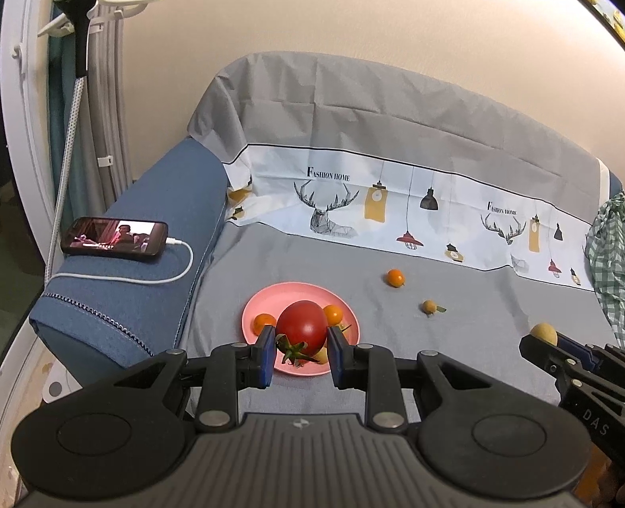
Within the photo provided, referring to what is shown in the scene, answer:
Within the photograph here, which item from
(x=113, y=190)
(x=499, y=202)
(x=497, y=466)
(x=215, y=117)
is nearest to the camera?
(x=497, y=466)

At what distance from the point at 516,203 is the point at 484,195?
14.5 cm

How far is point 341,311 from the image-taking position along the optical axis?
1.699 feet

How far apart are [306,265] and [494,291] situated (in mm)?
499

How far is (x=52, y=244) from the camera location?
573 millimetres

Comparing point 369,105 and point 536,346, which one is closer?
point 536,346

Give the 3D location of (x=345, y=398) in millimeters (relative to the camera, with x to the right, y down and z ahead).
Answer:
(52, 220, 413)

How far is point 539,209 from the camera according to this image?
2.733ft

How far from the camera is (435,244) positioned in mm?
794

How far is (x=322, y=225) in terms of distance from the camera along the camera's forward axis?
30.43 inches

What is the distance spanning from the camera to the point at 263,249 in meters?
0.655

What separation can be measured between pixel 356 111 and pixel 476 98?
16.44 inches

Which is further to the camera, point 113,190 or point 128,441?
point 113,190

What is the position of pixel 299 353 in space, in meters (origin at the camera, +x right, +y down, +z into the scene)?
(-0.006, 0.049, 0.140)

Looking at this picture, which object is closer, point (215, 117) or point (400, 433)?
point (400, 433)

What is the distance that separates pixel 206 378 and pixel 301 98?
788mm

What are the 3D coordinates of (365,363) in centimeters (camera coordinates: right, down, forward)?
(2.0, 4.0, 10.2)

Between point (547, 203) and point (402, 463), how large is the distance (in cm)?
119.0

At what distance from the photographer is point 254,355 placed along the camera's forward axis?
105mm

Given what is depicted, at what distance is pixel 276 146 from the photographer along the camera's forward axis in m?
0.764

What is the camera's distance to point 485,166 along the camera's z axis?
0.819 metres

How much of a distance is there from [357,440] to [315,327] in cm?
9.2

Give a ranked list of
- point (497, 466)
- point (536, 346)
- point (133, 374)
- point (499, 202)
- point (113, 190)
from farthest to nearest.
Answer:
point (499, 202) → point (113, 190) → point (536, 346) → point (133, 374) → point (497, 466)
